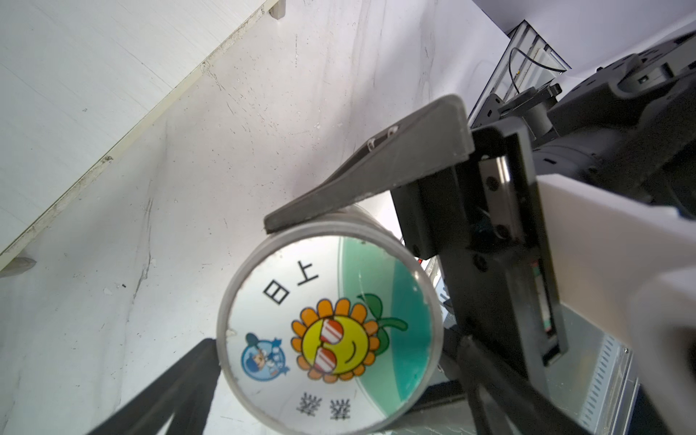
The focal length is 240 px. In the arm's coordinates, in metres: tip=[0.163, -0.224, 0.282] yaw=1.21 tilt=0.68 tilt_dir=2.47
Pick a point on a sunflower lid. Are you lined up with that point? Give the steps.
Sunflower lid: pixel (332, 320)
Going straight down, the gripper lands at: (342, 352)
Error right in the picture ≈ -0.006 m
Error up in the picture ≈ 0.013 m
Picture right, in the arm's axes = (cos(yaw), sin(yaw)) = (cos(1.21), sin(1.21)) = (0.353, 0.936)
Picture up, in the arm's axes = (-sin(yaw), cos(yaw)) = (-0.936, 0.353)
Move = error right * picture right + error up * picture up = -0.006 * (0.353, 0.936) + 0.013 * (-0.936, 0.353) = (-0.014, -0.001) m
Target = tip + move = (0.163, -0.224) + (-0.014, -0.001) = (0.149, -0.225) m
Distance to move = sqrt((-0.014)^2 + (-0.001)^2) = 0.014 m
Lined up (within 0.02 m)? 0.014 < 0.02, so yes
